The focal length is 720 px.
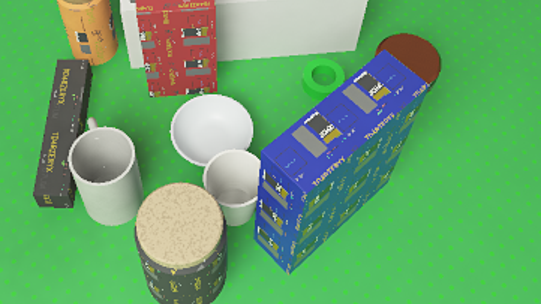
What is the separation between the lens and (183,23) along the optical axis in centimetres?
79.1

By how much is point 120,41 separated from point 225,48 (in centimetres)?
14.8

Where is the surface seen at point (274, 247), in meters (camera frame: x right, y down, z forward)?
(0.004, 0.102, 0.797)

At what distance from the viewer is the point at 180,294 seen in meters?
0.73

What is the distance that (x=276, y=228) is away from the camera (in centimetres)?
75.2

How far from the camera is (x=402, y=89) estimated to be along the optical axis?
687 mm

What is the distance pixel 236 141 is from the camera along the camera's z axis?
2.917 ft

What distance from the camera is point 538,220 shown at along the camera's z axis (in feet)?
2.85

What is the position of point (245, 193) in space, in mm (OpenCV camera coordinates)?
(-31, 48, 860)

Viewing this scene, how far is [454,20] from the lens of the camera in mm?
1003

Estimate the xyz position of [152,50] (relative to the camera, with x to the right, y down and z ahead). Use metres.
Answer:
(-0.138, -0.118, 0.828)

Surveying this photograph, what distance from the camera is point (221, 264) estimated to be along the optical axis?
728mm

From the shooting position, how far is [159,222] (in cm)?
68.4
